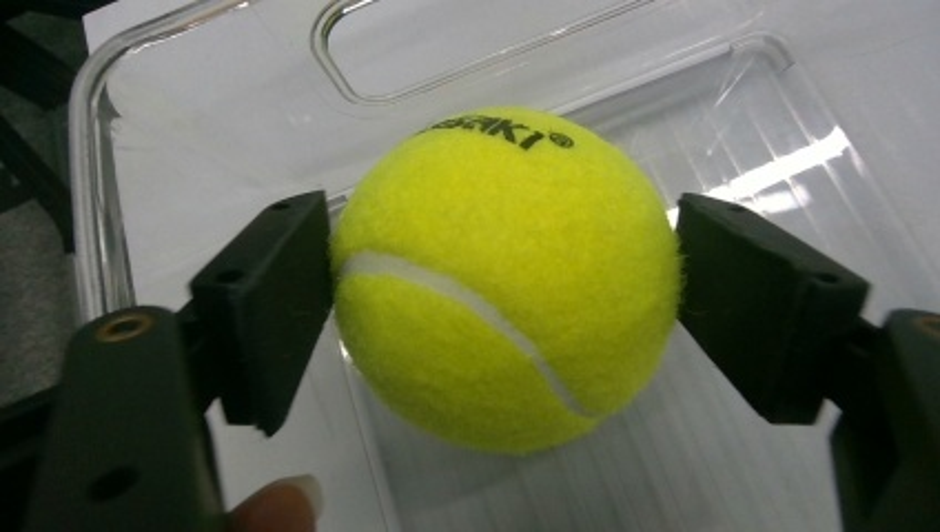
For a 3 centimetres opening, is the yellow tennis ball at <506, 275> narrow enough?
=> nope
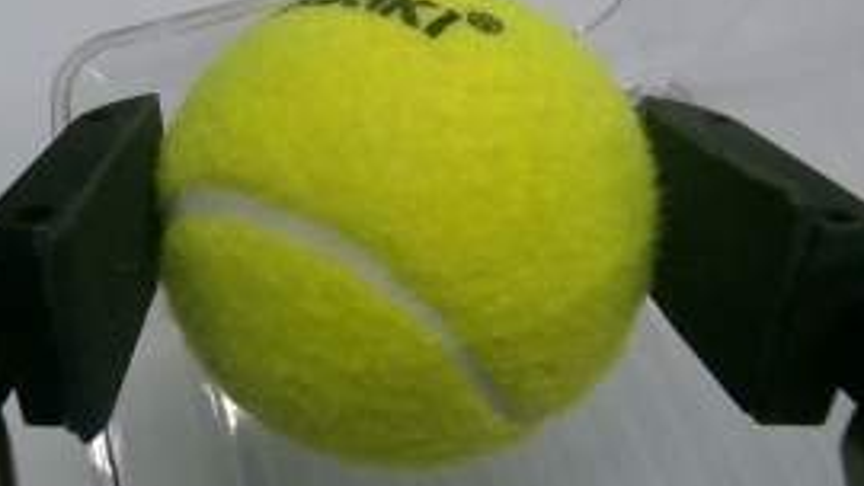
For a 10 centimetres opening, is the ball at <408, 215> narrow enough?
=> yep
